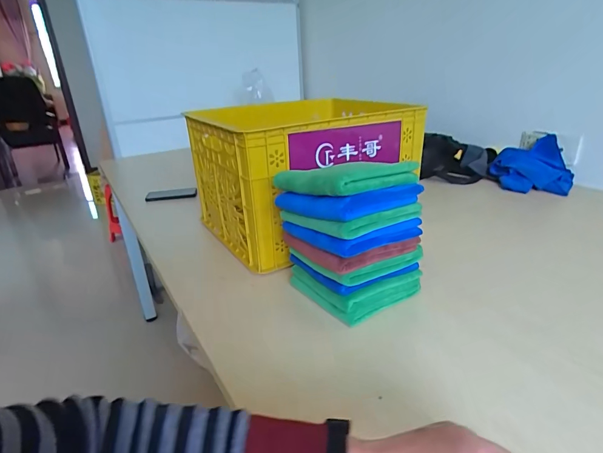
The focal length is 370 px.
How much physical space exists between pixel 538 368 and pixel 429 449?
0.310 metres

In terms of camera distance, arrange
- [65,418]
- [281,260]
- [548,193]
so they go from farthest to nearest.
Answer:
[548,193], [281,260], [65,418]

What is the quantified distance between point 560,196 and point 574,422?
3.039 ft

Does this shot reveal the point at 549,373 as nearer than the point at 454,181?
Yes

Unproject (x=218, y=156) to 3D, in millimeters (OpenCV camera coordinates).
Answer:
(-190, -158, 852)

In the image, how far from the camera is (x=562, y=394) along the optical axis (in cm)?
46.1

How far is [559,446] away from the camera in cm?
40.0

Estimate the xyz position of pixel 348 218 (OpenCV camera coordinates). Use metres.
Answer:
(0.066, -0.011, 0.525)

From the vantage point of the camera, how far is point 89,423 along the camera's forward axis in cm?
27.2

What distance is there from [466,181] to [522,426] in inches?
43.59

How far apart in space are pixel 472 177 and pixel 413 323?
34.97 inches

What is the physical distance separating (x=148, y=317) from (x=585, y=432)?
230.3 centimetres

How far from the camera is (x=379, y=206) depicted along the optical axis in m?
0.554

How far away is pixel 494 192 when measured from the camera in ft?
4.018

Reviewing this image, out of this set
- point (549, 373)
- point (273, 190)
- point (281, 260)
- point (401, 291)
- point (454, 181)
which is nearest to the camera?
point (549, 373)

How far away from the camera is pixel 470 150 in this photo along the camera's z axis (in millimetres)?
1434

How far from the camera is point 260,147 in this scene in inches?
27.87

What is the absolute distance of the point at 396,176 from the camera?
1.866 ft

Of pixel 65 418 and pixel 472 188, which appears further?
pixel 472 188

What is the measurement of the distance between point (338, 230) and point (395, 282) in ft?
0.541

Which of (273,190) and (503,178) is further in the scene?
(503,178)

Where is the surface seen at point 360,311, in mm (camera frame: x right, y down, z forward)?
(93, 135, 598)

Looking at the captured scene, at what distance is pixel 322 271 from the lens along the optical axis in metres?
0.617
